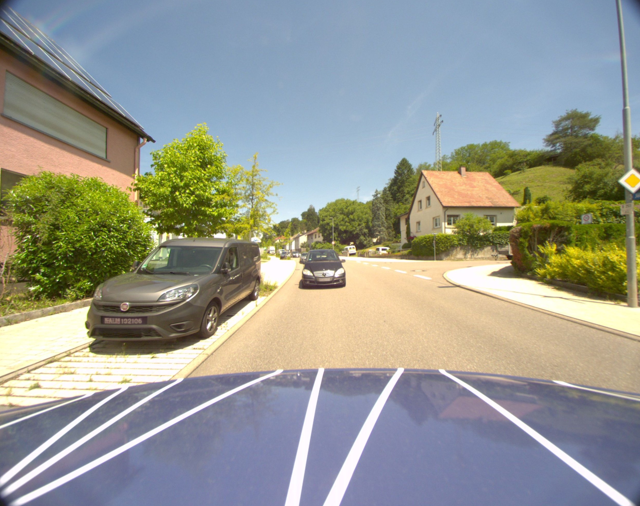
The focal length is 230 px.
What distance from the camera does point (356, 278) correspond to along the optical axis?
12.9 m

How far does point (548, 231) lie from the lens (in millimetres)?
9452

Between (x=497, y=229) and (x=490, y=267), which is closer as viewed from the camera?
(x=490, y=267)

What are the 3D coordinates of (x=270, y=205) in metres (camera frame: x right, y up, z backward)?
(-2.00, 1.92, -9.55)

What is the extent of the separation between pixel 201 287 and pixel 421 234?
30.9 meters

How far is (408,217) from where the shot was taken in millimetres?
34079

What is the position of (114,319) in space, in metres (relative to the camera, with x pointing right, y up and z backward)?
(-2.83, -0.91, -3.26)

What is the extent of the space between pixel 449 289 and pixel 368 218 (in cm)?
4950

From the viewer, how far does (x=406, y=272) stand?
15.3m

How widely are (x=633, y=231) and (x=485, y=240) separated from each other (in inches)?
382

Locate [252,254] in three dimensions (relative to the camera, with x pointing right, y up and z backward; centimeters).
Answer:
(-200, -5, -693)

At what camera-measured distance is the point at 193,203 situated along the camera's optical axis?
402 inches

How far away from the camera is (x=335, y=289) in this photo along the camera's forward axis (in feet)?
32.3

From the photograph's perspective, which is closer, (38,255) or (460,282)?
(38,255)

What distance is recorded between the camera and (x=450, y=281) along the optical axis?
10673mm

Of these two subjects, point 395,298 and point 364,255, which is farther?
point 364,255

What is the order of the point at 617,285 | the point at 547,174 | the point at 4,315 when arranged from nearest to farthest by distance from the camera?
the point at 4,315, the point at 617,285, the point at 547,174

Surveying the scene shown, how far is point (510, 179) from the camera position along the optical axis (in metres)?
49.6

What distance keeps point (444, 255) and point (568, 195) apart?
32233 mm

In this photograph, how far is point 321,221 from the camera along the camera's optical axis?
58.2m

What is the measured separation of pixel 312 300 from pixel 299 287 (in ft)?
9.20

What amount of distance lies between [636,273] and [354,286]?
7698mm

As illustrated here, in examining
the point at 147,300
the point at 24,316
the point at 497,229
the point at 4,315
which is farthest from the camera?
the point at 497,229
